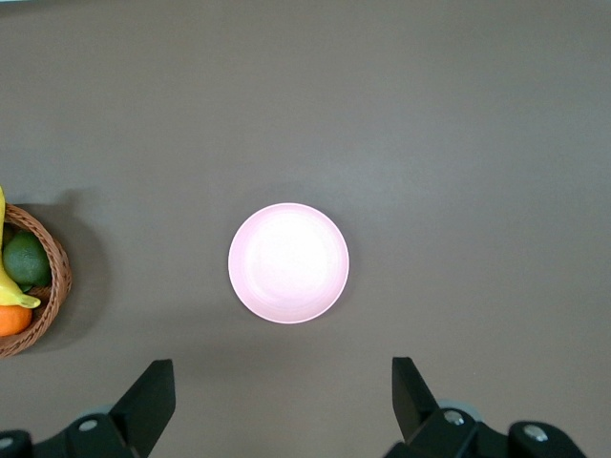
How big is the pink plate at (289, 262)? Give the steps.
Real size ~ 19.7 cm
Edges: (228, 263), (348, 263)
Size in pixels = 348 - 228 = 120 px
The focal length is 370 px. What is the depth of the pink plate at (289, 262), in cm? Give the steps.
Distance = focal length * real size / size in pixels = 370 * 19.7 / 120 = 60.7 cm
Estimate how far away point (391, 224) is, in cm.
62.9
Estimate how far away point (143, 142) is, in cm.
62.9
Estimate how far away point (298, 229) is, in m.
0.623
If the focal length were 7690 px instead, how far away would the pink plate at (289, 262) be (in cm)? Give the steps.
Distance = focal length * real size / size in pixels = 7690 * 19.7 / 120 = 1262.4 cm
